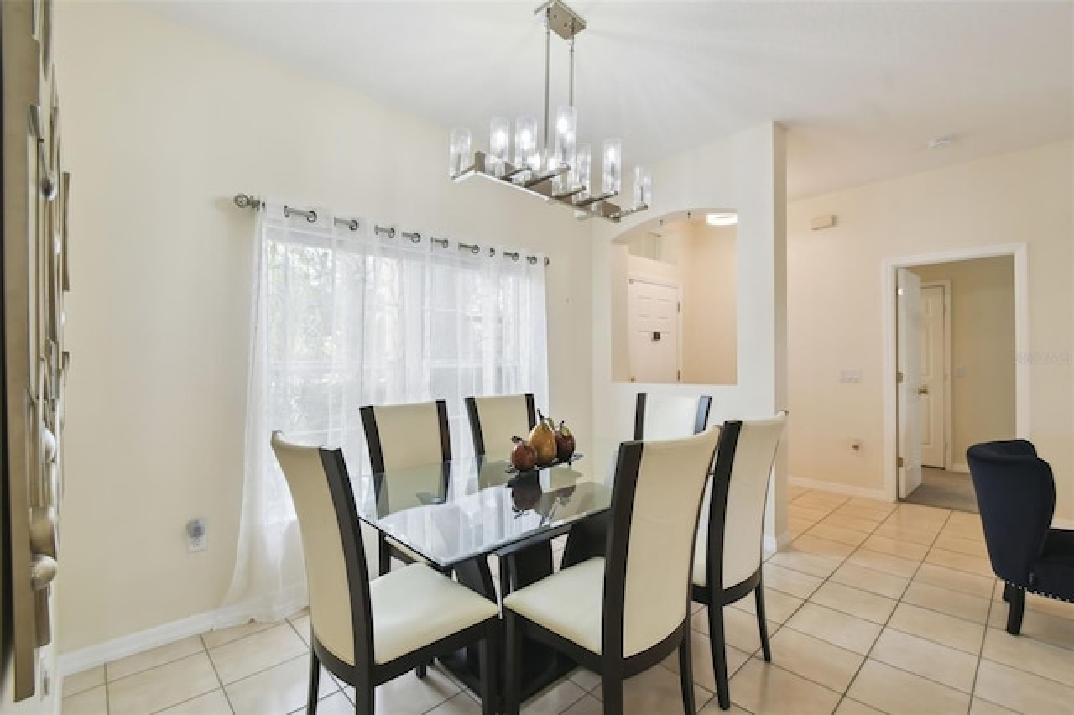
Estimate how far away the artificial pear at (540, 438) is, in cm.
227.8
